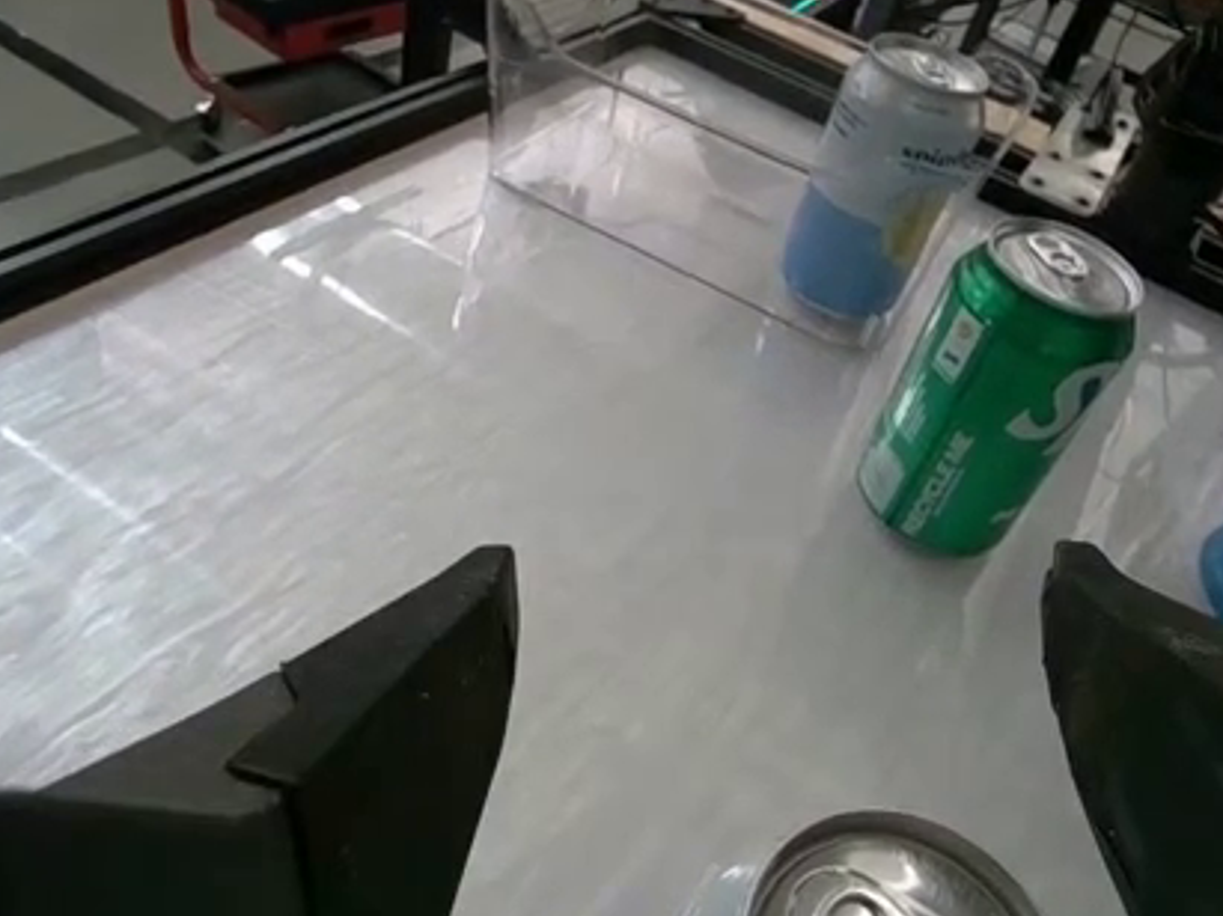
> How wide is the green can where the fingers would close on it? Report lengths in inches.
about 2.4 inches
> The green can length? Report lengths in inches.
about 5.0 inches
